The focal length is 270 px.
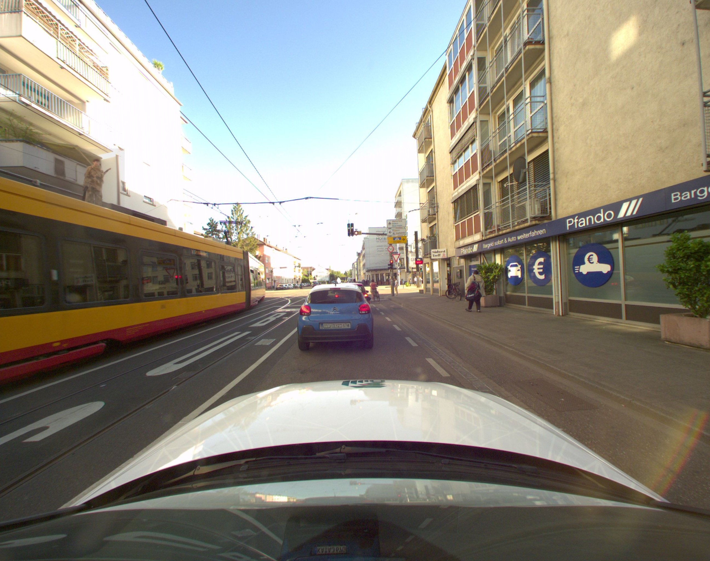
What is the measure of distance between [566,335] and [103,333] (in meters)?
9.84

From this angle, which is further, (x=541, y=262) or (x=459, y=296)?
(x=459, y=296)

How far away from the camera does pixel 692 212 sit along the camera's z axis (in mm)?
5817

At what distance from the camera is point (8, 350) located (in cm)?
396

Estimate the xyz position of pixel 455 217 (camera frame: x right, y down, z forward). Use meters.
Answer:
(5.22, -3.35, 14.59)

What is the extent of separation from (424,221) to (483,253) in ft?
27.1

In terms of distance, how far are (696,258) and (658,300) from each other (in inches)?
67.0

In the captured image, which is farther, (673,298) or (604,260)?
(604,260)

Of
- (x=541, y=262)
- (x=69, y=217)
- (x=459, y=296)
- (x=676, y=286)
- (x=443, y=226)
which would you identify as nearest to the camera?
(x=676, y=286)

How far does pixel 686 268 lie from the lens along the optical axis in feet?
14.5

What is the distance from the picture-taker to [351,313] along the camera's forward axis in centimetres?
572

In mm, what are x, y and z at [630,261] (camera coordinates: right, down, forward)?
(6301, -409, 6184)

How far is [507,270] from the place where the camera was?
1110cm

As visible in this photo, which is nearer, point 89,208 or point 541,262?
point 89,208

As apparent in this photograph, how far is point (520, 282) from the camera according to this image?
1032cm

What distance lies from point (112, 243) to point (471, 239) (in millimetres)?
12836

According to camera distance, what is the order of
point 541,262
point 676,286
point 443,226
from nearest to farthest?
1. point 676,286
2. point 541,262
3. point 443,226

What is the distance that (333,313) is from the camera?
5695 mm

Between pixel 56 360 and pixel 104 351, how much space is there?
1.03 meters

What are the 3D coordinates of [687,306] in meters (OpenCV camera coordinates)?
(5.70, 0.48, 4.62)

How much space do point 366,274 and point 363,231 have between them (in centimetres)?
5093

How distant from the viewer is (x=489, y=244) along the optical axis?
11365 millimetres

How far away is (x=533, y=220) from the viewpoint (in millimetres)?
8477
